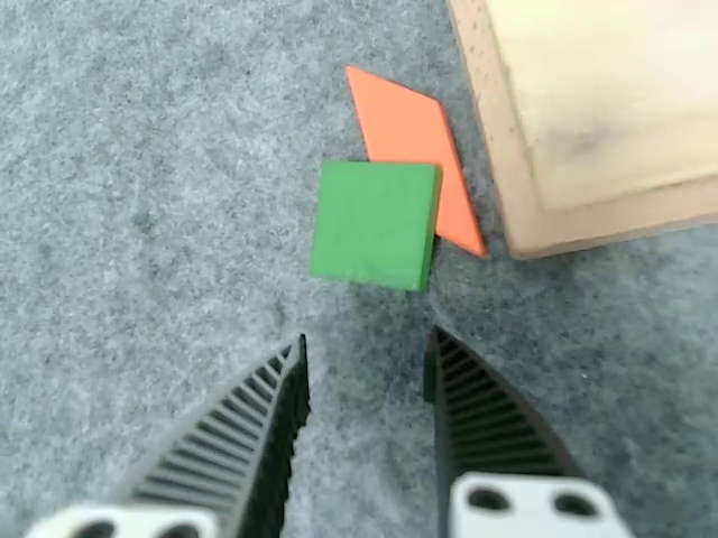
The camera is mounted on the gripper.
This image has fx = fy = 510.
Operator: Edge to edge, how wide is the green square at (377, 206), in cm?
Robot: Looks like 3.4 cm.
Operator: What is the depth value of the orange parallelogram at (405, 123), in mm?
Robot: Around 154 mm.
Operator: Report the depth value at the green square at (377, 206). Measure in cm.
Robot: The depth is 14.4 cm.
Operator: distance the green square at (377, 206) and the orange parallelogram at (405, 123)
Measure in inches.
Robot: Roughly 1.2 in.
